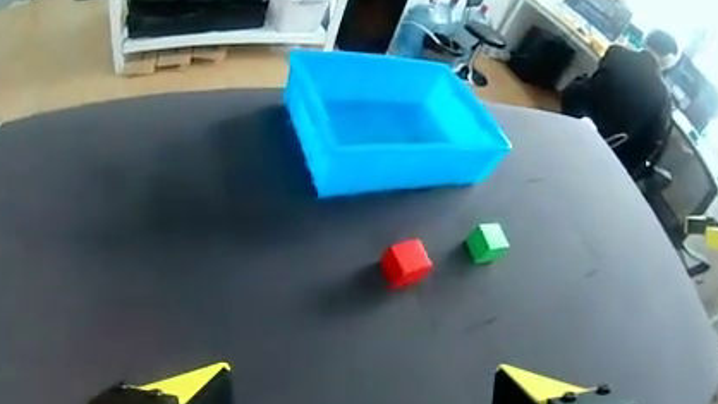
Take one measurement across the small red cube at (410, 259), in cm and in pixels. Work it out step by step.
True size ~ 3.9 cm
Edges: (385, 272), (425, 252)
Size in pixels = sqrt((425 - 385)**2 + (272 - 252)**2) = 45 px
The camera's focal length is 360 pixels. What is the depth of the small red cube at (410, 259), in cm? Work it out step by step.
Depth = focal length * true size / size in pixels = 360 * 3.9 / 45 = 31.2 cm
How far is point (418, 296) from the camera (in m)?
0.32
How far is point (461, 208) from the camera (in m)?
0.40
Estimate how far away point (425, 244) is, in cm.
35.8
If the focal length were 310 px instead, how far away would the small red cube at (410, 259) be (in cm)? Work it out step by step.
Depth = focal length * true size / size in pixels = 310 * 3.9 / 45 = 26.9 cm
